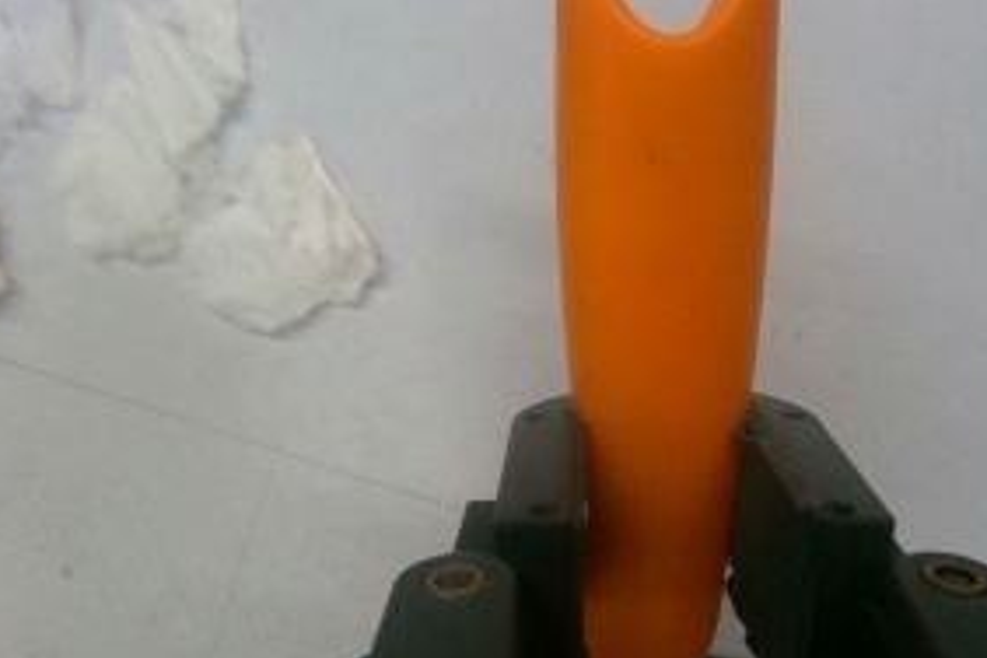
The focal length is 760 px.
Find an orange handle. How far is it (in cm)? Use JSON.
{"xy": [666, 96], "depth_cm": 7.6}
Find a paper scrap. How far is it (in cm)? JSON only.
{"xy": [285, 260], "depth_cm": 18.3}
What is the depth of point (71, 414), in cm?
20.3
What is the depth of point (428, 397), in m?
0.178
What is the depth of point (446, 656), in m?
0.061
